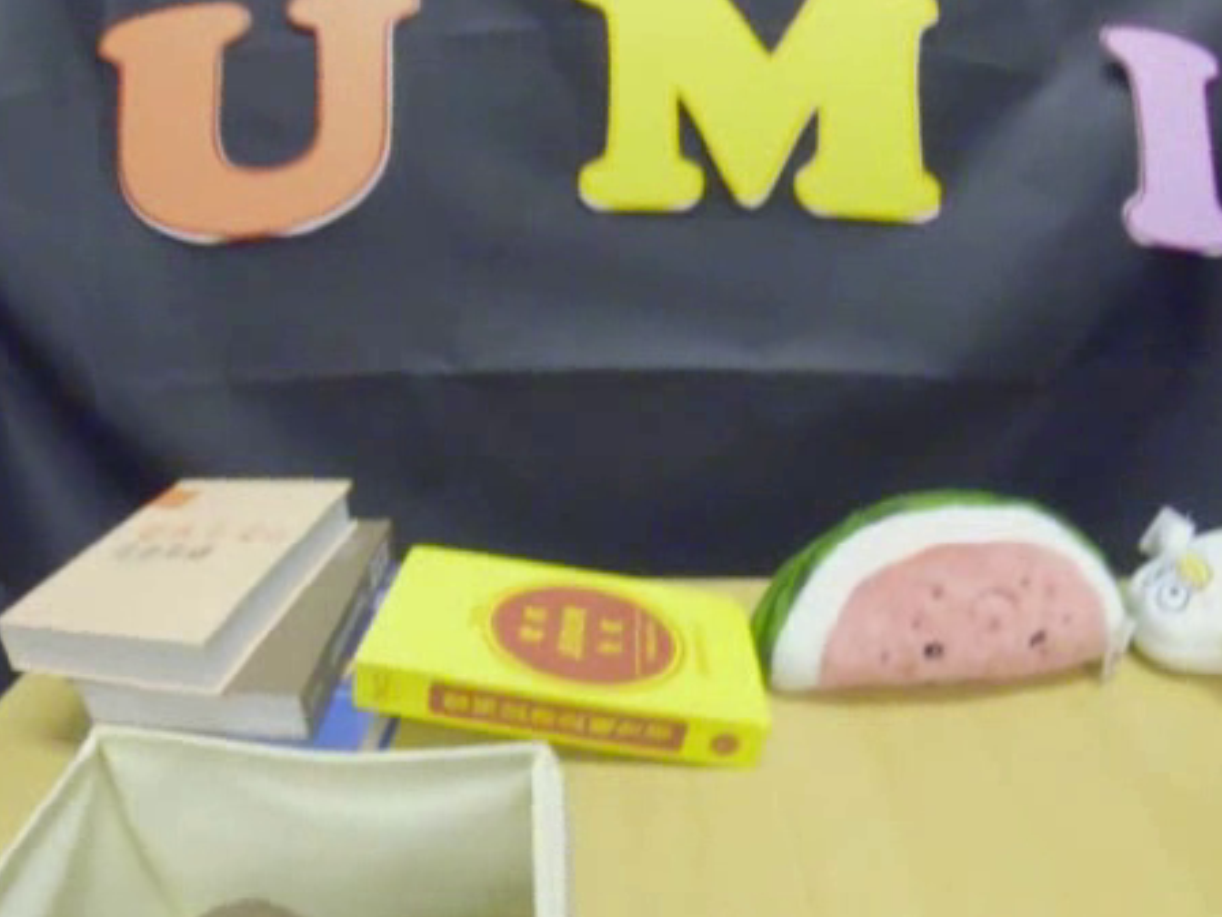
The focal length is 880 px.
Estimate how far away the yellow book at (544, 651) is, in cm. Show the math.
True size ≈ 25.7 cm
Edges: (373, 624), (761, 687)
Apparent size = √((761 − 373)² + (687 − 624)²) = 393 px
Depth = focal length × true size ÷ apparent size = 880 × 25.7 ÷ 393 = 57.5 cm
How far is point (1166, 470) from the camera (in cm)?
84.8
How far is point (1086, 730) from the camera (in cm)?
55.3
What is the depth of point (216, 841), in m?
0.32
